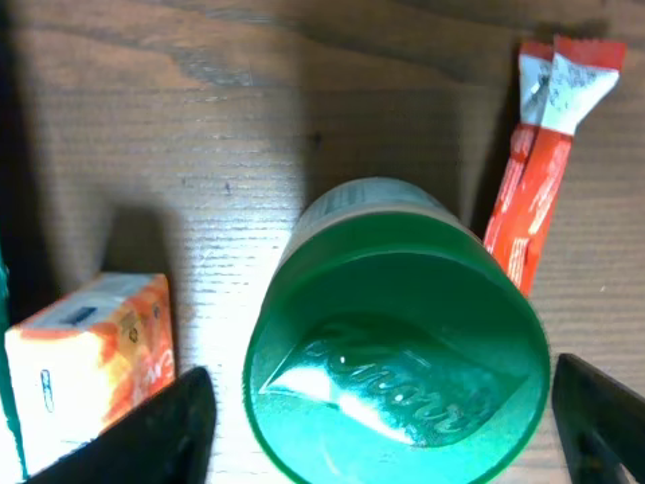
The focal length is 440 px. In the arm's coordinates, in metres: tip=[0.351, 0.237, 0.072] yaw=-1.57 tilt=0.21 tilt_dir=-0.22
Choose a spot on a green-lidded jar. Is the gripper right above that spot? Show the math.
Green-lidded jar: pixel (397, 371)
Where the gripper would land: (372, 400)
Error right in the image ≈ 0.005 m
Error up in the image ≈ 0.009 m
Image right, in the arm's axes = (cos(yaw), sin(yaw)) = (cos(-1.57), sin(-1.57)) = (0.001, -1.000)
Image up, in the arm's axes = (-sin(yaw), cos(yaw)) = (1.000, 0.001)
Move = error right × image right + error up × image up = 0.005 × (0.001, -1.000) + 0.009 × (1.000, 0.001) = (0.009, -0.005) m
Goal = tip + move = (0.351, 0.237) + (0.009, -0.005) = (0.360, 0.232) m
Distance to move = √(0.009² + (-0.005)²) = 0.010 m
Lined up (within 0.02 m)? 0.010 < 0.02, so yes
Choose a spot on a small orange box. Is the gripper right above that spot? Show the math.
Small orange box: pixel (89, 348)
Where the gripper would land: (372, 400)
Error right in the image ≈ -0.080 m
Error up in the image ≈ -0.003 m
Image right, in the arm's axes = (cos(yaw), sin(yaw)) = (cos(-1.57), sin(-1.57)) = (0.001, -1.000)
Image up, in the arm's axes = (-sin(yaw), cos(yaw)) = (1.000, 0.001)
Move = error right × image right + error up × image up = -0.080 × (0.001, -1.000) + (-0.003) × (1.000, 0.001) = (-0.003, 0.080) m
Goal = tip + move = (0.351, 0.237) + (-0.003, 0.080) = (0.348, 0.317) m
Distance to move = √((-0.003)² + 0.080²) = 0.080 m
Lined up (within 0.02 m)? 0.080 ≥ 0.02, so no
